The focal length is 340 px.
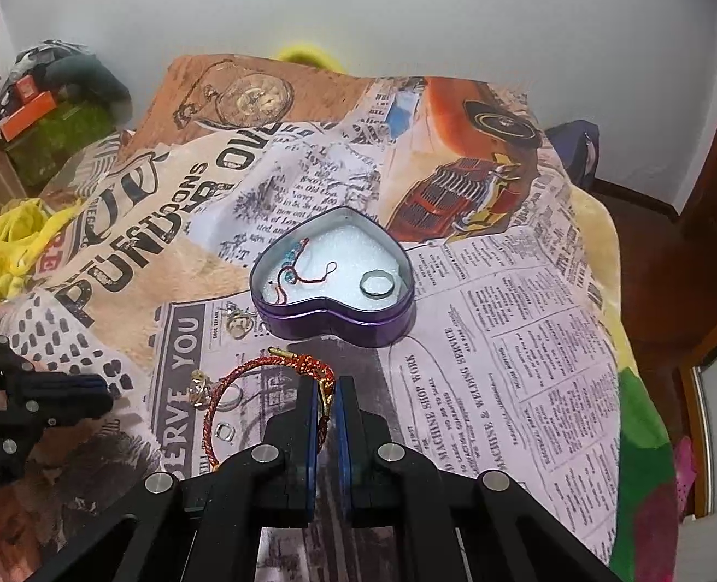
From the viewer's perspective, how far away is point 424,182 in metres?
0.300

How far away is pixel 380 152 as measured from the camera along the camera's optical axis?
323mm

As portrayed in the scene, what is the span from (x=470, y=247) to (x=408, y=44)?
3.909 feet

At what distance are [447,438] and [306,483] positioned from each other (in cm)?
11.0

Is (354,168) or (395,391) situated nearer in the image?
(395,391)

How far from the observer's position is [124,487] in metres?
0.123

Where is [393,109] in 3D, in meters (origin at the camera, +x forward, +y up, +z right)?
(0.565, 0.339, 0.074)

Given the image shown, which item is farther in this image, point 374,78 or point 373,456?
point 374,78

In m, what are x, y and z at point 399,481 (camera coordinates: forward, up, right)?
(0.070, -0.045, 0.011)

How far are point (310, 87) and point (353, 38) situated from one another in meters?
0.746

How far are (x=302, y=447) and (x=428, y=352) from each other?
132mm

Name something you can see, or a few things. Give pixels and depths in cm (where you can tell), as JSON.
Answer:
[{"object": "purple heart-shaped tin", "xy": [330, 325], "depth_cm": 20.3}, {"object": "small clear ring", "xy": [224, 433]}, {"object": "silver ring", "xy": [377, 284]}, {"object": "red-and-gold braided bracelet", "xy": [242, 380]}, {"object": "blue-beaded cord bracelet", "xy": [294, 273]}]

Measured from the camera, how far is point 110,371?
0.162 m

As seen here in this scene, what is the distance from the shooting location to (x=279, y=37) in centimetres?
102.7

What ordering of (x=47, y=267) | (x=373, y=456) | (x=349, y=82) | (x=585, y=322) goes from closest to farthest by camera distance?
1. (x=373, y=456)
2. (x=585, y=322)
3. (x=47, y=267)
4. (x=349, y=82)

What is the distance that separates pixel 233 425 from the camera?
16.3 centimetres

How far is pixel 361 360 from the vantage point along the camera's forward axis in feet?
0.643

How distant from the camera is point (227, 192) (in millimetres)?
280
